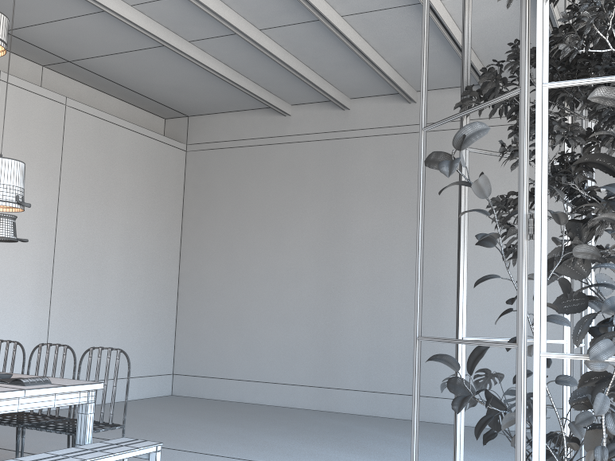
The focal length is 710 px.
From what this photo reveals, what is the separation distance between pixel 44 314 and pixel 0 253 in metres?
0.97

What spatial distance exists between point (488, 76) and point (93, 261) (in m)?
6.71

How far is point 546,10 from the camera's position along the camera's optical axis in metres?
3.01

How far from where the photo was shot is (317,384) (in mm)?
9600

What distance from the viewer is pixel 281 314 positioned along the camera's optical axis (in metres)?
9.99

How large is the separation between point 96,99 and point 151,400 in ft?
14.1

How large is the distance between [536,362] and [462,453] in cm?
130

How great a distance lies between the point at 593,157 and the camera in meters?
3.74

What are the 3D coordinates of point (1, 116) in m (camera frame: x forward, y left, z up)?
(8.00, 3.44, 1.28)

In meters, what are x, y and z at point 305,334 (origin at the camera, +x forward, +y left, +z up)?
(9.78, 0.03, -1.45)

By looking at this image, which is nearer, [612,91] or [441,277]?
[612,91]

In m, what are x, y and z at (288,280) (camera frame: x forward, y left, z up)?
(10.01, 0.27, -0.71)

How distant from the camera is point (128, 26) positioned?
777 centimetres

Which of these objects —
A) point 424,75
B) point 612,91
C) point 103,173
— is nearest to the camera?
point 612,91

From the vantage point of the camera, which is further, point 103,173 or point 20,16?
point 103,173

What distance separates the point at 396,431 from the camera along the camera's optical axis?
26.1 ft

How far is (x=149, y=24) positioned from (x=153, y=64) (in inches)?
56.2

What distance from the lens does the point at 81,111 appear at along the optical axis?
29.9 ft

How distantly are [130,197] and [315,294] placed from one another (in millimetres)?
2933

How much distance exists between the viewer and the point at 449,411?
876 centimetres

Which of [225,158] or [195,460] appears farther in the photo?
[225,158]

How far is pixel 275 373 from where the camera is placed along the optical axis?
9911mm

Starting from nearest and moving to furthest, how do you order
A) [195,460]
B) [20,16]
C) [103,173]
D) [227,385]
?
[195,460], [20,16], [103,173], [227,385]
